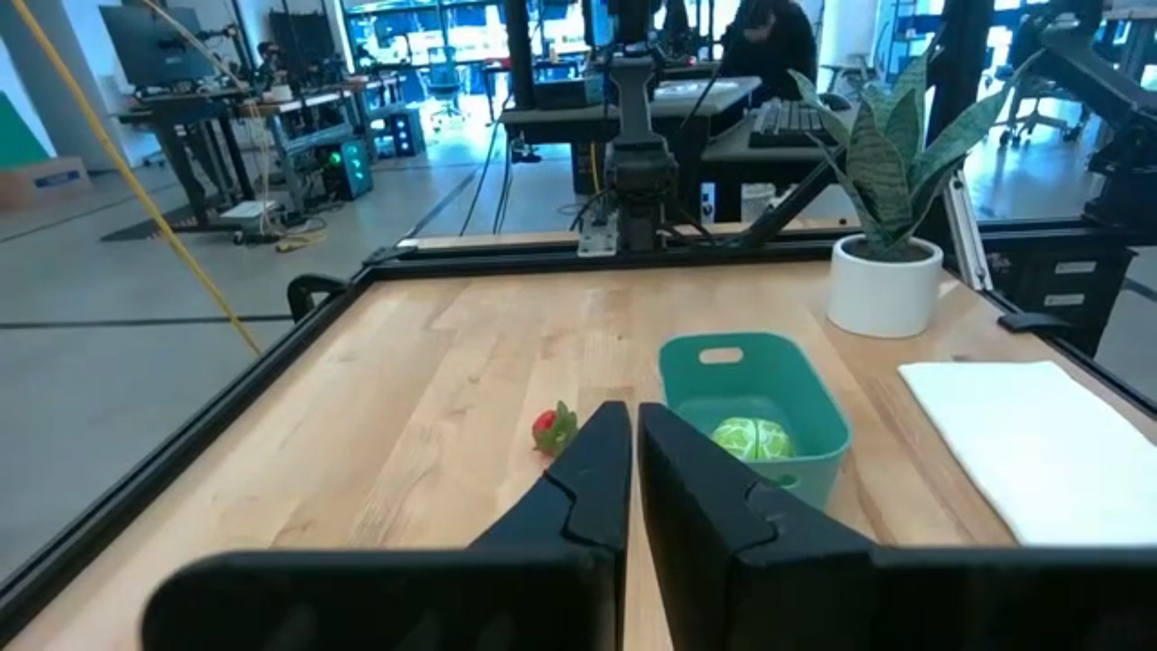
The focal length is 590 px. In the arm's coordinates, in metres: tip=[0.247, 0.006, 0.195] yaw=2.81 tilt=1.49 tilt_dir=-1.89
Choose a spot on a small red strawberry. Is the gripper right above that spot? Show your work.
Small red strawberry: pixel (555, 424)
Going straight down, the gripper lands: below the picture
Error right in the picture ≈ -0.045 m
Error up in the picture ≈ 0.268 m
Picture right, in the arm's axes = (cos(yaw), sin(yaw)) = (cos(2.81), sin(2.81)) = (-0.946, 0.326)
Picture up, in the arm's axes = (-sin(yaw), cos(yaw)) = (-0.326, -0.946)
Move = error right * picture right + error up * picture up = -0.045 * (-0.946, 0.326) + 0.268 * (-0.326, -0.946) = (-0.045, -0.268) m
Goal = tip + move = (0.247, 0.006) + (-0.045, -0.268) = (0.202, -0.262) m
Distance to move = sqrt((-0.045)^2 + (-0.268)^2) = 0.272 m
Lined up (within 0.02 m)? 0.272 >= 0.02, so no
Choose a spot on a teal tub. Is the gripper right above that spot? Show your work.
Teal tub: pixel (742, 373)
Going straight down, the gripper lands: below the picture
Error right in the picture ≈ 0.102 m
Error up in the picture ≈ 0.319 m
Picture right, in the arm's axes = (cos(yaw), sin(yaw)) = (cos(2.81), sin(2.81)) = (-0.946, 0.326)
Picture up, in the arm's axes = (-sin(yaw), cos(yaw)) = (-0.326, -0.946)
Move = error right * picture right + error up * picture up = 0.102 * (-0.946, 0.326) + 0.319 * (-0.326, -0.946) = (-0.200, -0.269) m
Goal = tip + move = (0.247, 0.006) + (-0.200, -0.269) = (0.047, -0.263) m
Distance to move = sqrt((-0.200)^2 + (-0.269)^2) = 0.335 m
Lined up (within 0.02 m)? 0.335 >= 0.02, so no
